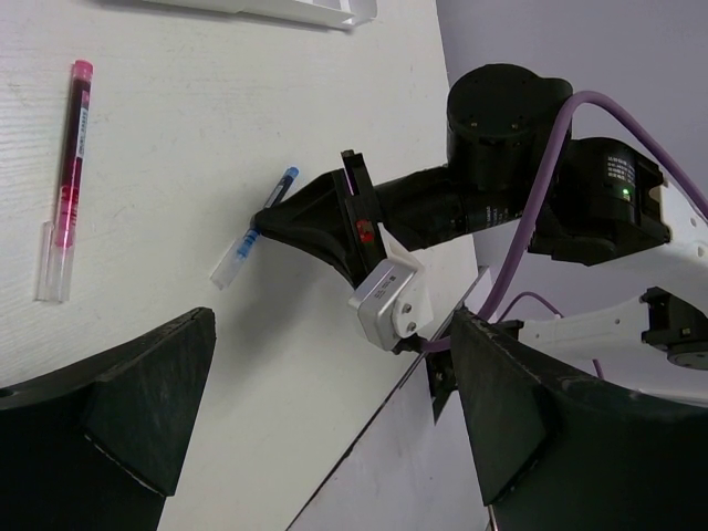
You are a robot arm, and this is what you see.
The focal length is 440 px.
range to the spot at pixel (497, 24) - 0.773 metres.
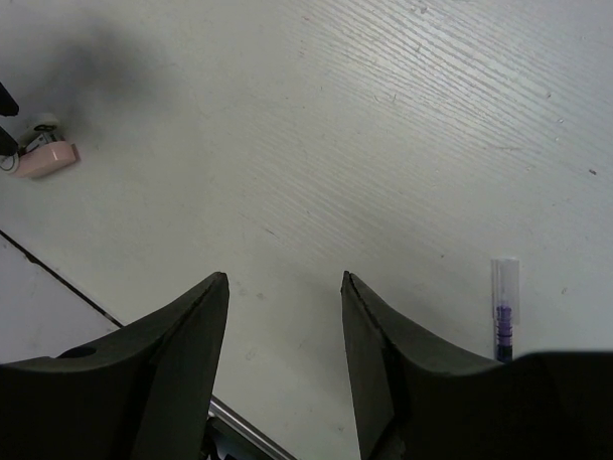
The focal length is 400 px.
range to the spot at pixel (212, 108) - 0.296 metres.
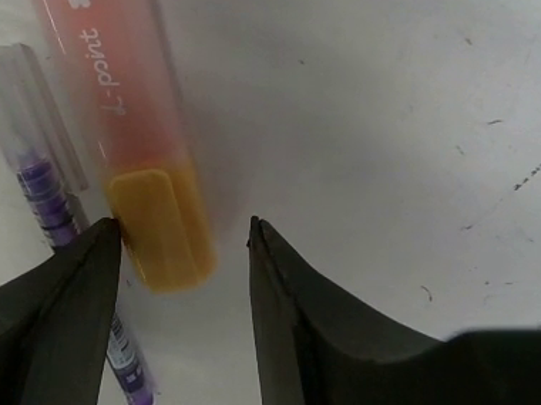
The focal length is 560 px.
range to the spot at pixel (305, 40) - 0.131 metres.
